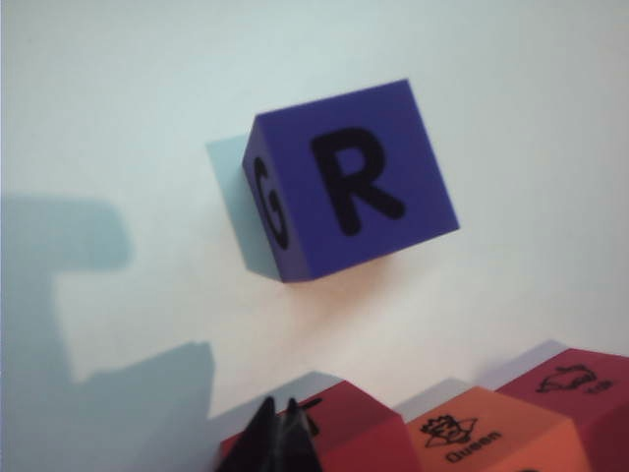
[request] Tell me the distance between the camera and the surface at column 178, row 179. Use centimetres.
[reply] The camera is 17.0 centimetres from the surface at column 178, row 179.
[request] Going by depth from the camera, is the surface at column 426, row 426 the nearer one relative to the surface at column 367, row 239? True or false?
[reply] False.
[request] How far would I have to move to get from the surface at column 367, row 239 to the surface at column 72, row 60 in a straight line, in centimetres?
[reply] 12.8 centimetres or so.
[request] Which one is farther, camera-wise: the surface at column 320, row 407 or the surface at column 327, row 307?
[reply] The surface at column 327, row 307 is farther.
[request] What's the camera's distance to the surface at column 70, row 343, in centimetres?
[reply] Estimated at 15.3 centimetres.
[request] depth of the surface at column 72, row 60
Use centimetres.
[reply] Its depth is about 16.5 centimetres.
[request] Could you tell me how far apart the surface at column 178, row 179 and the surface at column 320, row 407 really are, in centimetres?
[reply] About 9.8 centimetres, straight-line.
